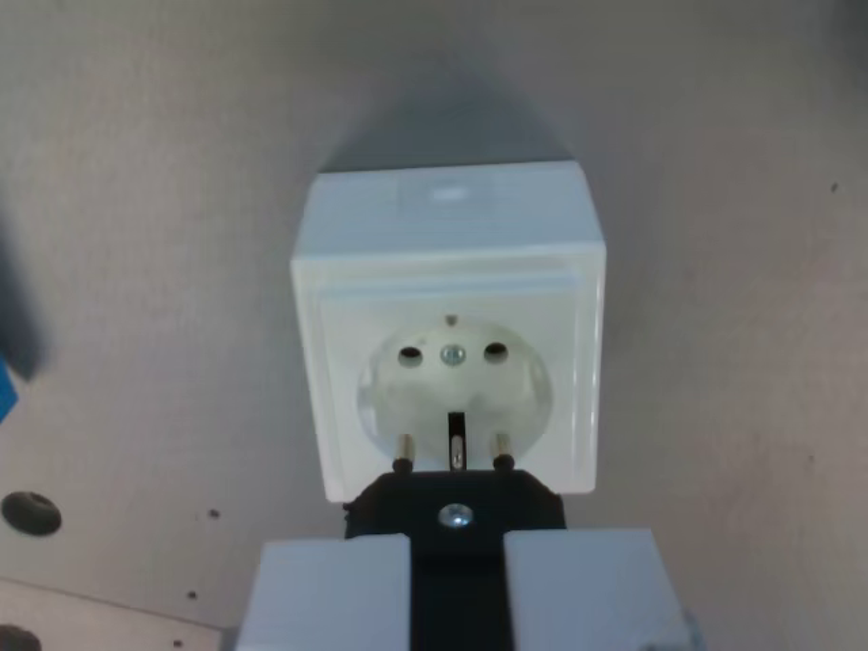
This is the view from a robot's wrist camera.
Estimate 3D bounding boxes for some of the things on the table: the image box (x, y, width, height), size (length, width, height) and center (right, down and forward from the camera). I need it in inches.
white power socket: [292, 161, 313, 341], [2.3, 2.3, 2.0], [0.2, 0.0, 7.4] in

